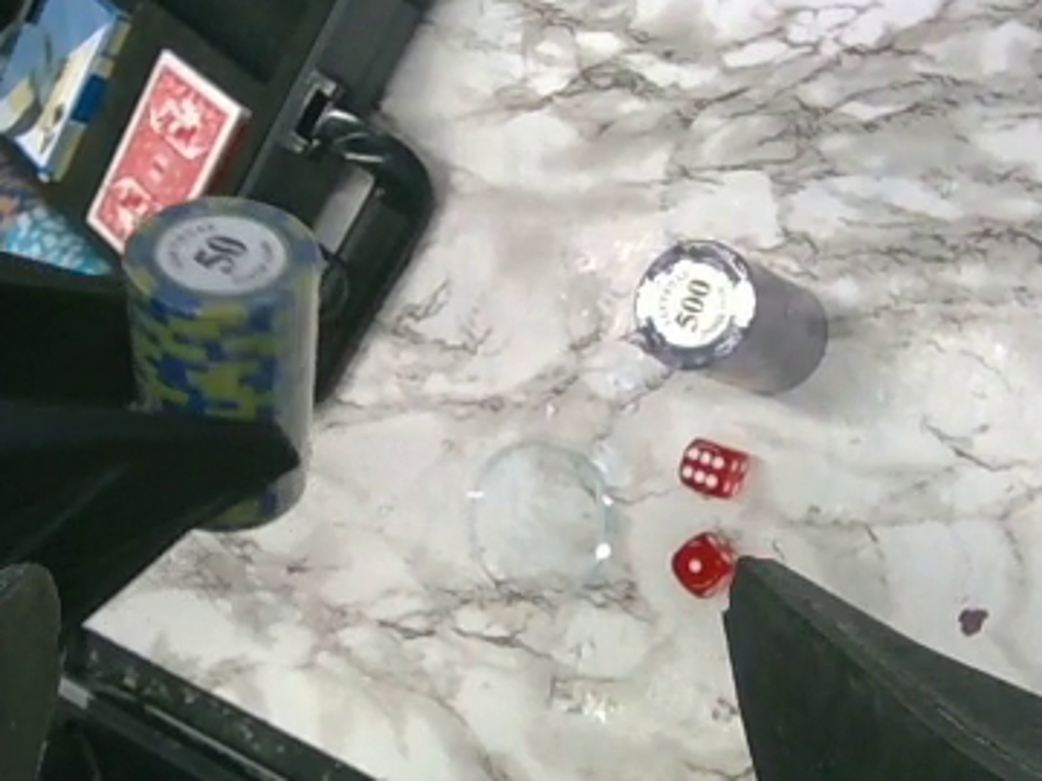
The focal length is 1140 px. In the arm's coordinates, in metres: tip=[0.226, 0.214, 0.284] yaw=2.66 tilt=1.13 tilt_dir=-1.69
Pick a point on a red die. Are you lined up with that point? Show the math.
Red die: pixel (707, 559)
Going straight down, the gripper lands at: (932, 595)
Error right in the picture ≈ -0.069 m
Error up in the picture ≈ 0.014 m
Picture right, in the arm's axes = (cos(yaw), sin(yaw)) = (cos(2.66), sin(2.66)) = (-0.886, 0.463)
Picture up, in the arm's axes = (-sin(yaw), cos(yaw)) = (-0.463, -0.886)
Move = error right × picture right + error up × picture up = -0.069 × (-0.886, 0.463) + 0.014 × (-0.463, -0.886) = (0.055, -0.044) m
Goal = tip + move = (0.226, 0.214) + (0.055, -0.044) = (0.281, 0.170) m
Distance to move = √(0.055² + (-0.044)²) = 0.070 m
Lined up (within 0.02 m)? 0.070 ≥ 0.02, so no
